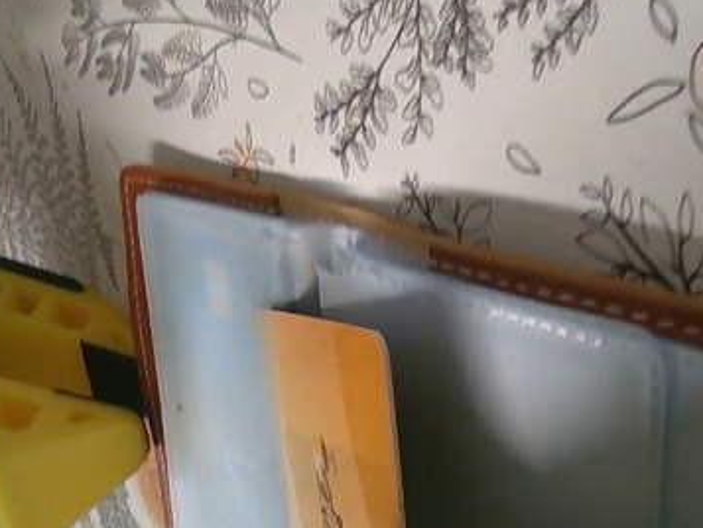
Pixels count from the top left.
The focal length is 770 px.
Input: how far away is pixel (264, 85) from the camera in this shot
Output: 13.7 cm
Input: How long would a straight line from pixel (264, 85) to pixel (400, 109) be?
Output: 3.6 cm
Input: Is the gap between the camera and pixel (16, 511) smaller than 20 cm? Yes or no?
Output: yes
